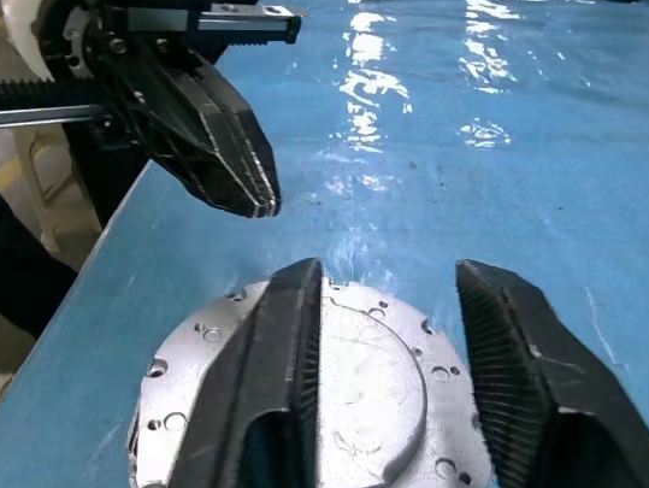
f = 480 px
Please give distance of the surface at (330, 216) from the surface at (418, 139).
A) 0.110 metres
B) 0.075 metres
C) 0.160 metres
A
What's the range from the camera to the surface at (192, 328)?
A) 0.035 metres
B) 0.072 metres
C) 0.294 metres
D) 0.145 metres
D
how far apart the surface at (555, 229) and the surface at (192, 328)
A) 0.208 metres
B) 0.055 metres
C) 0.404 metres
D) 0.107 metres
A
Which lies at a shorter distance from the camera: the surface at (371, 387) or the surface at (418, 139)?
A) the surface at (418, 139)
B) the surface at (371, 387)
B
